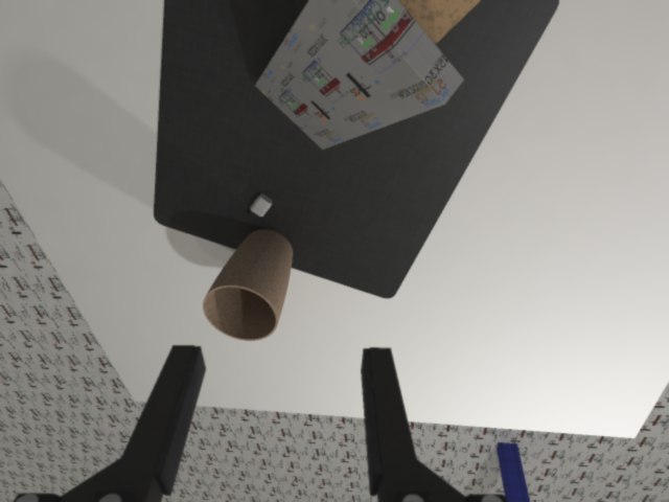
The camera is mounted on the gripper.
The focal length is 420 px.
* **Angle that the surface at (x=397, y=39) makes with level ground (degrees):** 40
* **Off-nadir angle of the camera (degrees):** 37
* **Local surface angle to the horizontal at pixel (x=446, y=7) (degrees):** 0
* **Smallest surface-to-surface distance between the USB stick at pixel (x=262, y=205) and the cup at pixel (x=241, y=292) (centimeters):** 1.5
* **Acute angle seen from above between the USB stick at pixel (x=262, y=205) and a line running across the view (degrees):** 53
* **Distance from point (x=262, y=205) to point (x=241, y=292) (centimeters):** 11.0
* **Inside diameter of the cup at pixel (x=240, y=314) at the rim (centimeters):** 7.6
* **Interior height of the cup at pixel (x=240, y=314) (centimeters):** 11.2
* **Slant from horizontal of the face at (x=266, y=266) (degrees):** 87
